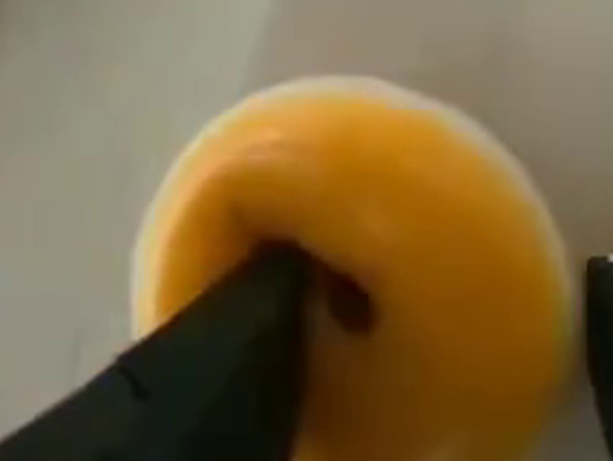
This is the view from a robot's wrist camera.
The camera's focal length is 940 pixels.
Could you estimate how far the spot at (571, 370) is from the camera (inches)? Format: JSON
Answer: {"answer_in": 4.1}
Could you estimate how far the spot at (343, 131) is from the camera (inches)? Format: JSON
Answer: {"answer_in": 3.8}
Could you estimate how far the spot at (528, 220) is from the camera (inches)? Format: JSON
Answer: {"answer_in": 3.8}
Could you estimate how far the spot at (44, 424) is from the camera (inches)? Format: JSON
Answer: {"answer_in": 2.7}
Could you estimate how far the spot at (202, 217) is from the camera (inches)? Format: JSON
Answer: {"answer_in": 4.0}
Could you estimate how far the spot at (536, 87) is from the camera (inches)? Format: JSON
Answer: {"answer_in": 4.2}
